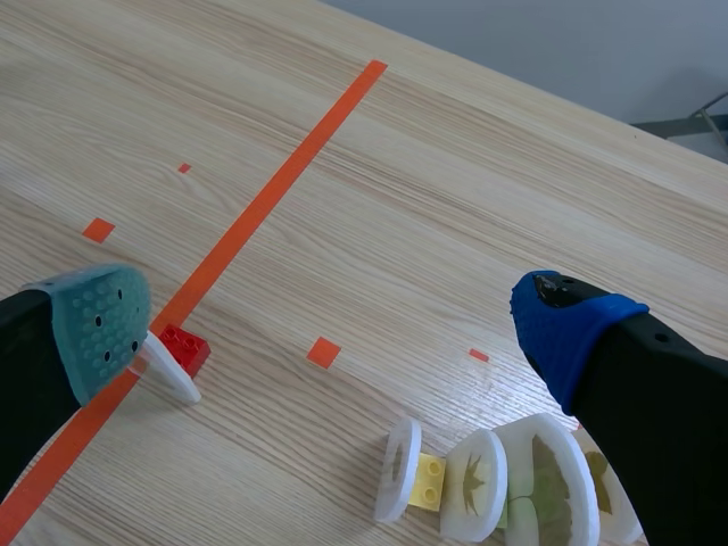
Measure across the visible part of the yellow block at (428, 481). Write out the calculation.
Real size ≈ 3.3 cm
Edges: (423, 507), (434, 456)
Size in pixels = √((434 - 423)² + (507 - 456)²) = 52 px
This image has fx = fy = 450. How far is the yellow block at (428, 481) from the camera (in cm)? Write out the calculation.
Distance = focal length · real size / size in pixels = 450 · 3.3 / 52 = 28.6 cm
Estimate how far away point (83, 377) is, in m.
0.087
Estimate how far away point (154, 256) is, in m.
0.362
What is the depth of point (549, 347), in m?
0.100
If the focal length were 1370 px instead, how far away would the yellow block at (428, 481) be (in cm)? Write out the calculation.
Distance = focal length · real size / size in pixels = 1370 · 3.3 / 52 = 86.9 cm
